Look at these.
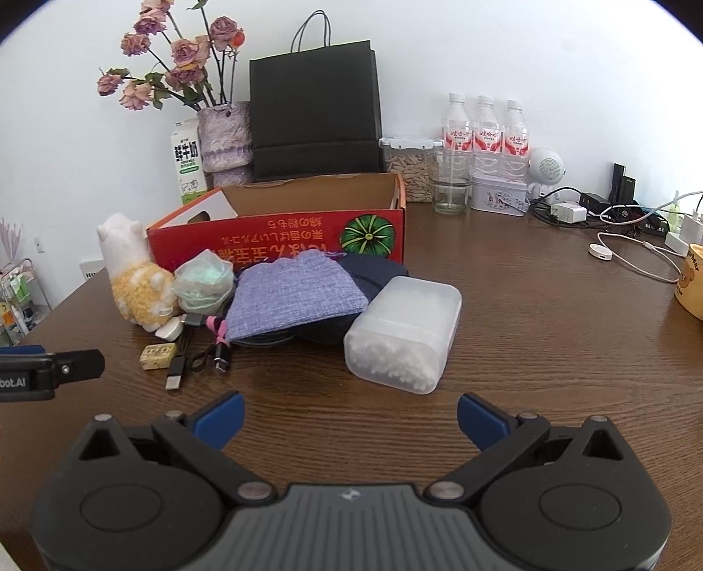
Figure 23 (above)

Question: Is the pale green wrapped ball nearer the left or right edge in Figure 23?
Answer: Left.

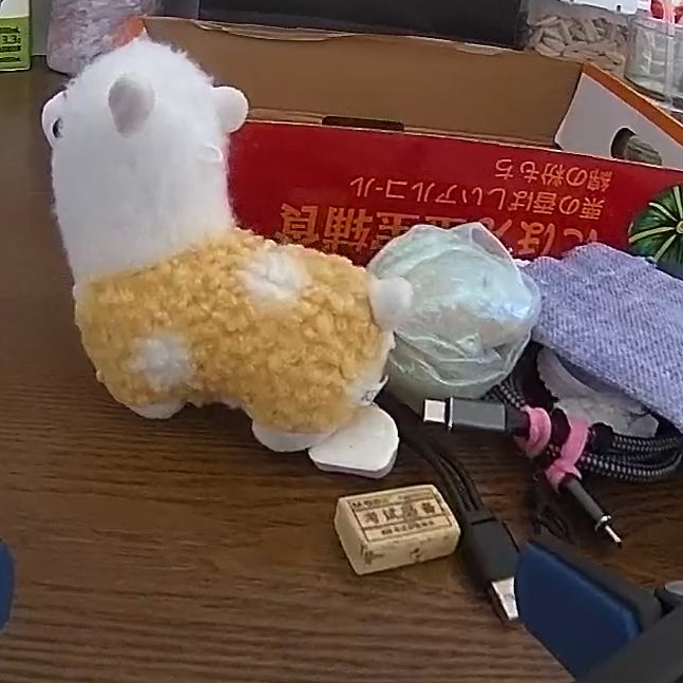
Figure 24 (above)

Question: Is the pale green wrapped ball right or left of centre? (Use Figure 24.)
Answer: Right.

